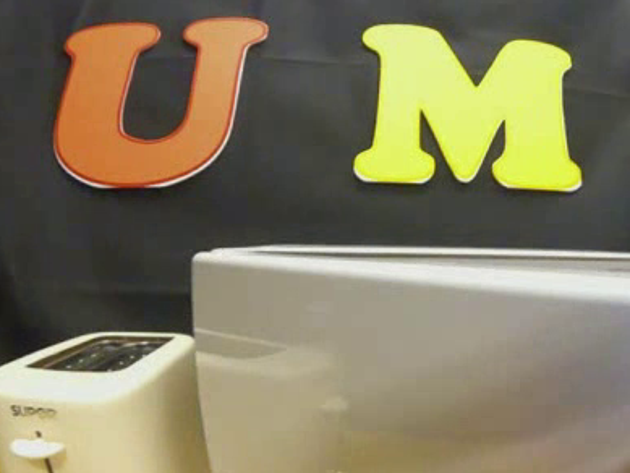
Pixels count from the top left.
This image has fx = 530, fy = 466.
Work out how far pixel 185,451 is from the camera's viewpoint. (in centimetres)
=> The camera is separated from pixel 185,451 by 36.9 centimetres.
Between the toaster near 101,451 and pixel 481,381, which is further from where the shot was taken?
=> Of pixel 481,381 and the toaster near 101,451, the one with the larger depth is the toaster near 101,451.
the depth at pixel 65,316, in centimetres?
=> The distance between the lens and pixel 65,316 is 65.6 centimetres.
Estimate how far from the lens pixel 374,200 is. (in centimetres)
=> Pixel 374,200 lies at roughly 71.1 centimetres from the camera.
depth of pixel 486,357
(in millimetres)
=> Pixel 486,357 lies at roughly 148 millimetres from the camera.
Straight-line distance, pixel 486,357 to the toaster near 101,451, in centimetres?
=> As the crow flies, pixel 486,357 to the toaster near 101,451 is 25.7 centimetres.
